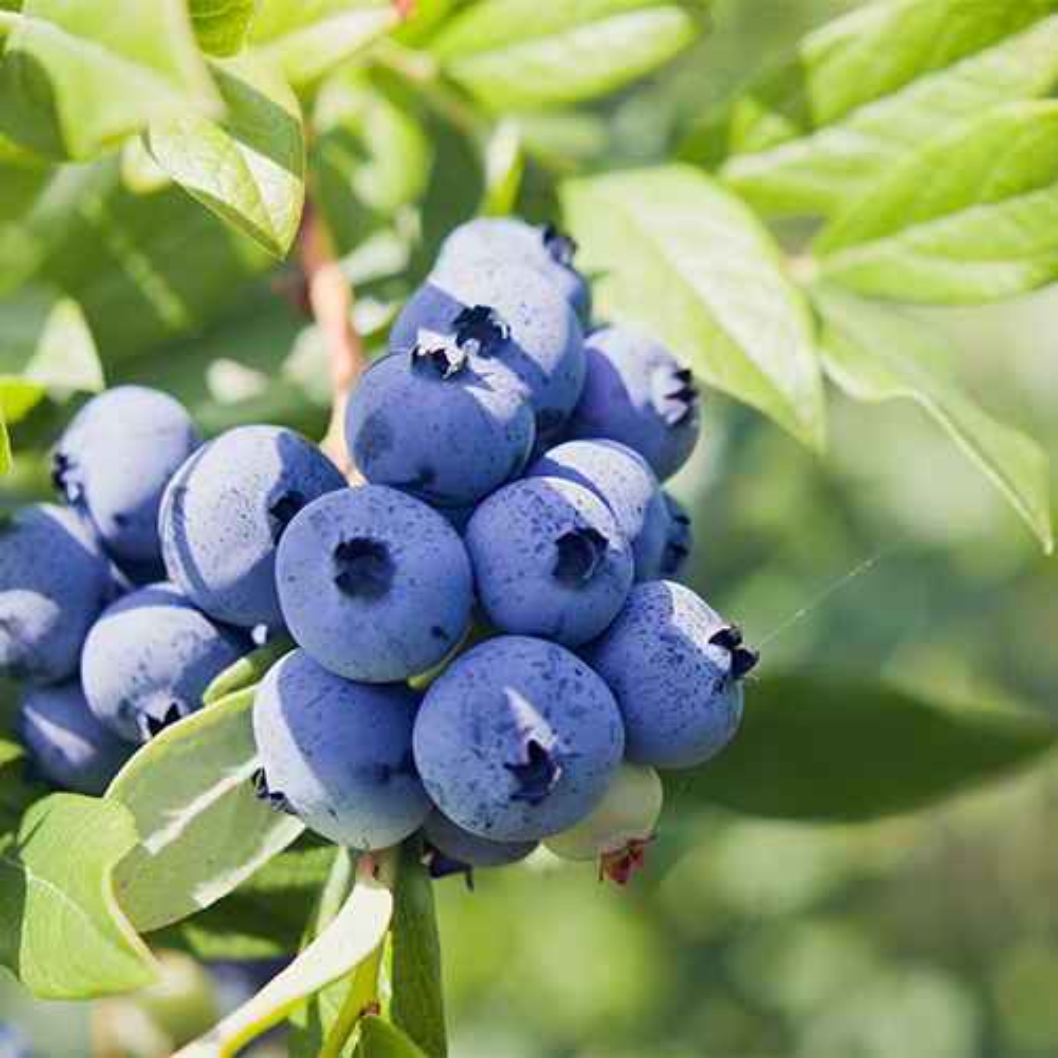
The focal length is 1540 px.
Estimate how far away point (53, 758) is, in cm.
13.1
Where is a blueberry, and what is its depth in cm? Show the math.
Position in the image: (517, 739)
Endpoints: (424, 781), (612, 697)
Apparent span = √((612 − 424)² + (781 − 697)²) = 206 px
Real span ≈ 1.5 cm
Depth = focal length × real span / apparent span = 1540 × 1.5 / 206 = 11.2 cm
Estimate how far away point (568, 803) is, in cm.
11.2
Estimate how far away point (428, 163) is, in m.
0.17
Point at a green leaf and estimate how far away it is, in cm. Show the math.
Position in the image: (699, 284)
Endpoints: (591, 176), (822, 432)
Apparent span = √((822 − 591)² + (432 − 176)²) = 345 px
Real span ≈ 3.2 cm
Depth = focal length × real span / apparent span = 1540 × 3.2 / 345 = 14.3 cm
